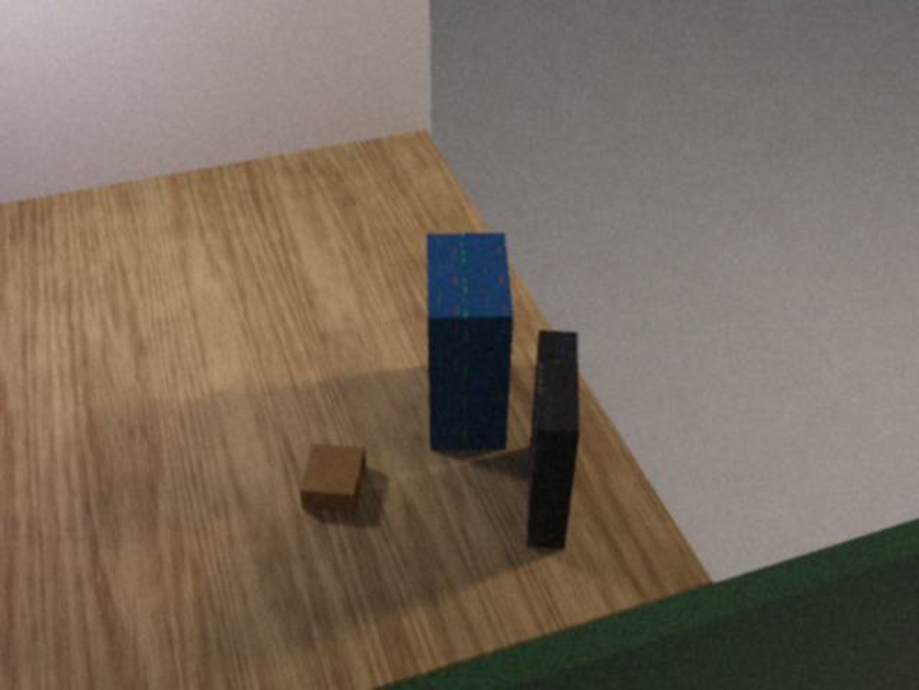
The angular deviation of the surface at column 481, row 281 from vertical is 90°.
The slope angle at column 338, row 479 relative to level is 0°.
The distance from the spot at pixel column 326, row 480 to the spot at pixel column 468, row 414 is 0.18 m.
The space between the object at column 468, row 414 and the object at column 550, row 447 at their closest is 0.03 m.
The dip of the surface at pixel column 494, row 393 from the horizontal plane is 90°.
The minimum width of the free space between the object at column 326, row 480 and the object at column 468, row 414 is 0.08 m.
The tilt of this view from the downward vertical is 48°.
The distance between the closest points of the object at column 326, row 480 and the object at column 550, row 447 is 0.19 m.
